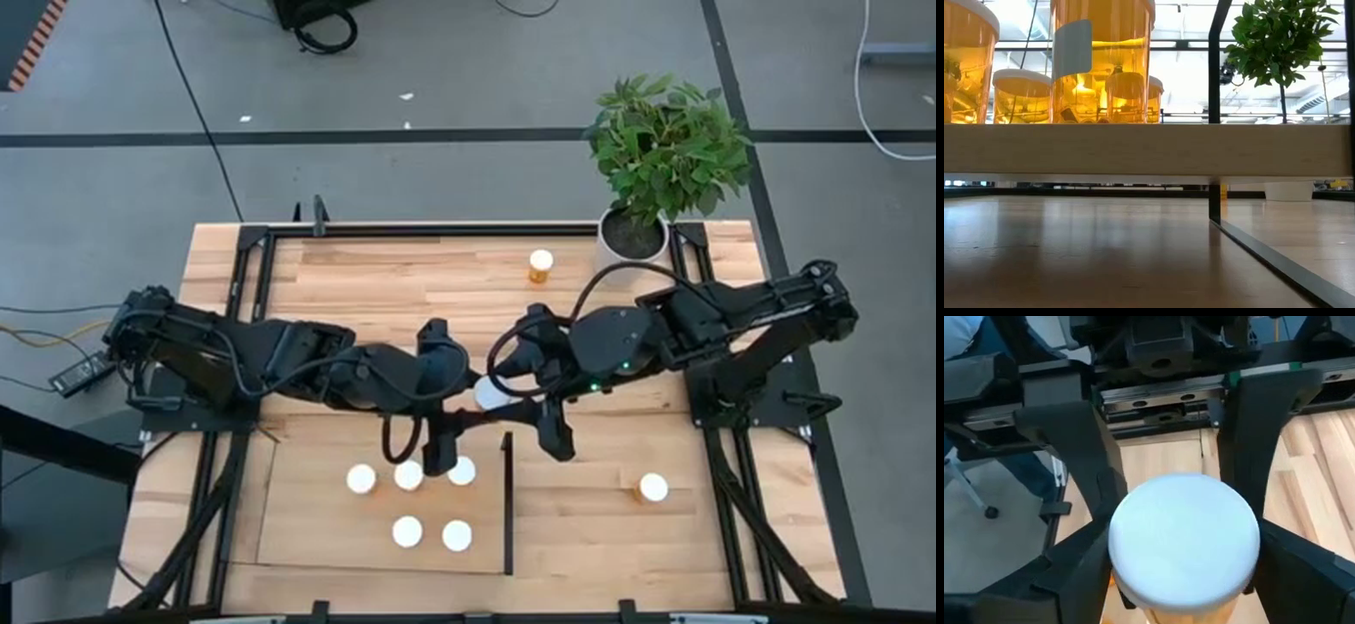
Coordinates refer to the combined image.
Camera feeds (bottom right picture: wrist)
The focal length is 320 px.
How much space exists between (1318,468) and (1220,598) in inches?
21.36

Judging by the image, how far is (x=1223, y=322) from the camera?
119 millimetres

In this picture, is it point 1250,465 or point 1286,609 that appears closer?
point 1286,609

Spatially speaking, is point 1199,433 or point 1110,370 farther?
point 1199,433

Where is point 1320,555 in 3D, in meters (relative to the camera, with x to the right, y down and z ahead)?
(0.040, 0.020, 0.073)

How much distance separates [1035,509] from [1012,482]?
0.273 metres

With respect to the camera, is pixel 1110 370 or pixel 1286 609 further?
pixel 1110 370

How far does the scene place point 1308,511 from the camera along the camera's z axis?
0.501m

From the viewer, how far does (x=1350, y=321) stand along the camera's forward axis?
4.05 inches

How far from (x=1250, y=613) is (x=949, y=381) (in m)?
0.439

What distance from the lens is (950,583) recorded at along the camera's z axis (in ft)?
4.825

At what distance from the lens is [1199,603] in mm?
81

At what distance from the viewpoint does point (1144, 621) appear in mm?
404

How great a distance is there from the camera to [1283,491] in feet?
1.748

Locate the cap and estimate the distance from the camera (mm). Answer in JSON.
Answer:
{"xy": [1125, 563], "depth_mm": 88}

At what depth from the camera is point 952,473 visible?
1.678 m

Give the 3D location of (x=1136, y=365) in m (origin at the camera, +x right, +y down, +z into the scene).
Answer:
(-0.005, -0.037, 0.113)

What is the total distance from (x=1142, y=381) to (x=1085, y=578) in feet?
0.277
